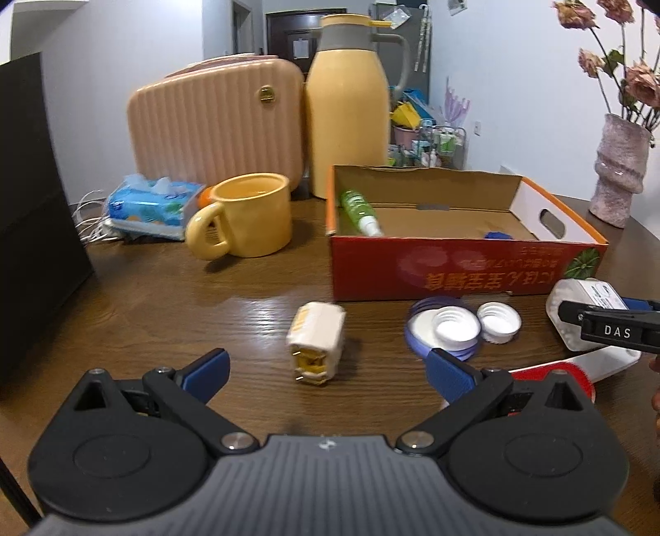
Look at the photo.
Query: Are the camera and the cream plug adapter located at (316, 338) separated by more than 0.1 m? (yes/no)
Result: yes
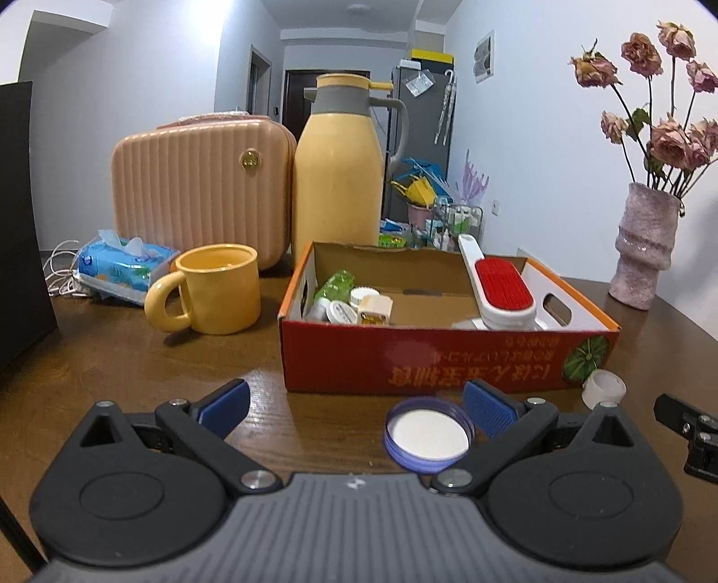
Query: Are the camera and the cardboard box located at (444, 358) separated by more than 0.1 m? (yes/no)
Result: yes
